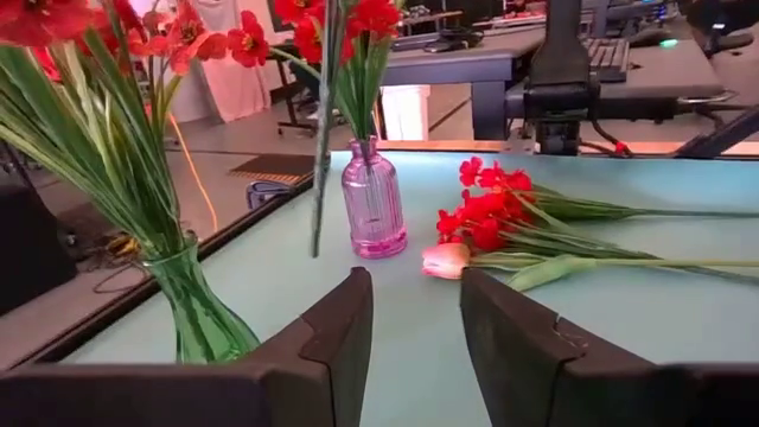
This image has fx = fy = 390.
Measured along the approach axis, the fingertips are short of the pink bud by 23cm.
Laterally, the pink bud lies away from the gripper tips by 5cm to the right.
Measured sideways from the fingers, the position of the purple vase is 2cm to the left.
Looking through the camera, the purple vase is about 40cm away.
